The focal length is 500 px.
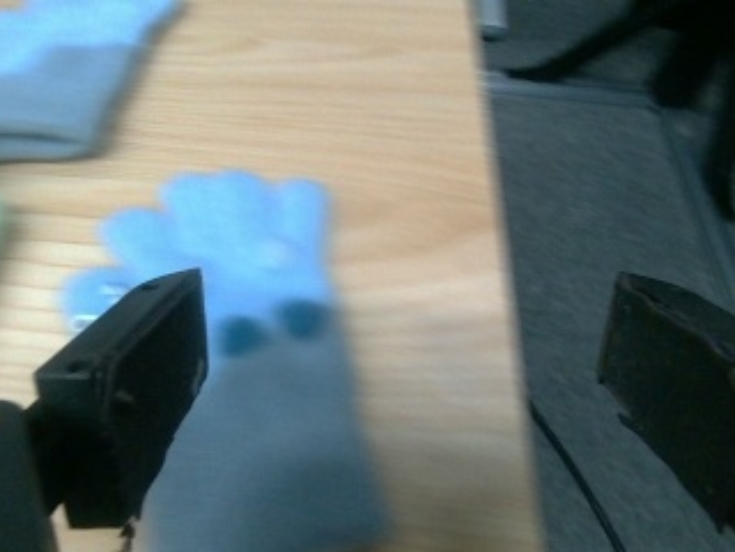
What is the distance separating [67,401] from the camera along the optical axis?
60mm

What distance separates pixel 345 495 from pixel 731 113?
4.011 feet

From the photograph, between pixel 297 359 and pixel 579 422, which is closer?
pixel 297 359

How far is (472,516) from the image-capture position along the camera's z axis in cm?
13.3

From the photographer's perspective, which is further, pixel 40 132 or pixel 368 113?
pixel 368 113

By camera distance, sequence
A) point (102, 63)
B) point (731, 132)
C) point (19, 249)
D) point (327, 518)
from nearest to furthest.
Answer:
point (327, 518) < point (19, 249) < point (102, 63) < point (731, 132)

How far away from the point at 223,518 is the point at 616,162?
4.077 feet

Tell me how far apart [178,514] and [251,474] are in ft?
0.062

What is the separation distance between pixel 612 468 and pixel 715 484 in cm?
85.5

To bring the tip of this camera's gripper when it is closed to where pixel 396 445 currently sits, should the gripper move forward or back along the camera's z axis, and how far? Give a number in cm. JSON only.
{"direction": "forward", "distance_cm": 2.9}

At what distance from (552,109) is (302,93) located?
46.39 inches

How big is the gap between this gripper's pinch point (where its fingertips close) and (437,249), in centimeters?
7.0

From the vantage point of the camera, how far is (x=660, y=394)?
0.080 metres

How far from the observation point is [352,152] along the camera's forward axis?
0.202m

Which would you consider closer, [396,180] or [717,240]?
[396,180]

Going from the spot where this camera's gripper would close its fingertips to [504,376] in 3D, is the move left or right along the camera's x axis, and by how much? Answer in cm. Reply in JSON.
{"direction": "right", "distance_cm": 3.6}

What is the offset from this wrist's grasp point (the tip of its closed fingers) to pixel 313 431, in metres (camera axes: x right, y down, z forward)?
(-0.020, 0.034, 0.017)

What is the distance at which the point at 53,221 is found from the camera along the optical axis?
0.176m

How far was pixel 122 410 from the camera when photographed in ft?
0.212

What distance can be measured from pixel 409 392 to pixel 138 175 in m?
0.131

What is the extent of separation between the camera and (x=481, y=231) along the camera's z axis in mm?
185

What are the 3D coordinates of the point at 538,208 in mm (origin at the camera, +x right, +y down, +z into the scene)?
(363, -144, 1073)

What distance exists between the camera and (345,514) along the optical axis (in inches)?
4.86

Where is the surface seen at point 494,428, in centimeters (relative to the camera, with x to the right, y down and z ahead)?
(3.7, 4.4, 14.6)

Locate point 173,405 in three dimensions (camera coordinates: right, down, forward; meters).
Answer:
(-0.032, 0.021, 0.081)

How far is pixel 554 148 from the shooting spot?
1.169m

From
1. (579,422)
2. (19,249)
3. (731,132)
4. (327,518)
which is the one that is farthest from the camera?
(731,132)
